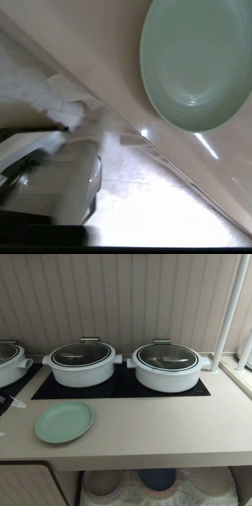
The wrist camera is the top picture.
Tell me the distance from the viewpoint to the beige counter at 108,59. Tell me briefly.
In this image, the depth of the beige counter at 108,59 is roughly 9.6 in.
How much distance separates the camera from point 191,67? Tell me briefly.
Looking through the camera, point 191,67 is about 11.1 in away.
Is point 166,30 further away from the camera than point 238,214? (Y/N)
N
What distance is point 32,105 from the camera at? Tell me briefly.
The camera is separated from point 32,105 by 44.5 in.
